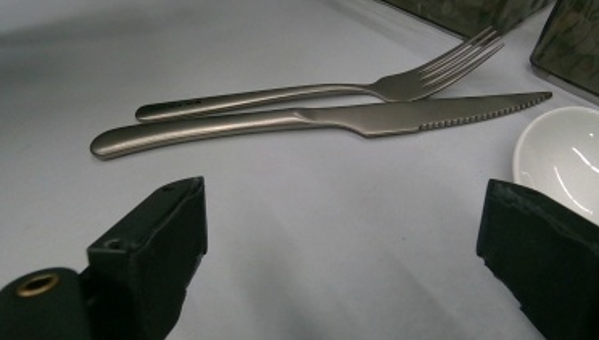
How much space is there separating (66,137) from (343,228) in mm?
159

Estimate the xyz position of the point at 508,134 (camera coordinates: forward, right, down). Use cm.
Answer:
(15.6, 9.5, -1.6)

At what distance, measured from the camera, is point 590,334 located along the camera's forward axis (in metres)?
0.06

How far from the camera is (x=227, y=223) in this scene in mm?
145

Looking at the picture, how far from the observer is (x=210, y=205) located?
0.15m

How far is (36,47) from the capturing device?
261 mm

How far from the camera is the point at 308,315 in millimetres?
118

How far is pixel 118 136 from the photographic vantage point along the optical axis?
18.1 cm

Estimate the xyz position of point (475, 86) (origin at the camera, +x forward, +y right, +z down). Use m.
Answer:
(0.179, 0.092, -0.044)

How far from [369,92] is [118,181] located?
0.13 meters

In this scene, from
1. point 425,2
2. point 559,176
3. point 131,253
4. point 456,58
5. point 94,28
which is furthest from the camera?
point 94,28

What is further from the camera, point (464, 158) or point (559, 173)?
point (464, 158)

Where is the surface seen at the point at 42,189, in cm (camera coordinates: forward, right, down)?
(17.0, -12.4, 0.9)

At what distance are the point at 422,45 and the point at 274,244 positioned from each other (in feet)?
0.49

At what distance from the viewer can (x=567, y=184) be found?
12.3 centimetres

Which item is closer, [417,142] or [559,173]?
[559,173]

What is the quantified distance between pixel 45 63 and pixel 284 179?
20.7 centimetres

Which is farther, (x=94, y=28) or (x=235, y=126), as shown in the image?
(x=94, y=28)

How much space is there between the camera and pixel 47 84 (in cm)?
22.8

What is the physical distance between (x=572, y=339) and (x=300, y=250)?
86mm

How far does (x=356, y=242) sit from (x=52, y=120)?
18.8 cm

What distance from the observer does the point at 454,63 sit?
0.17 m

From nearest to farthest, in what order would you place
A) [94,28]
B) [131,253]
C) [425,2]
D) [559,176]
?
[131,253]
[559,176]
[425,2]
[94,28]
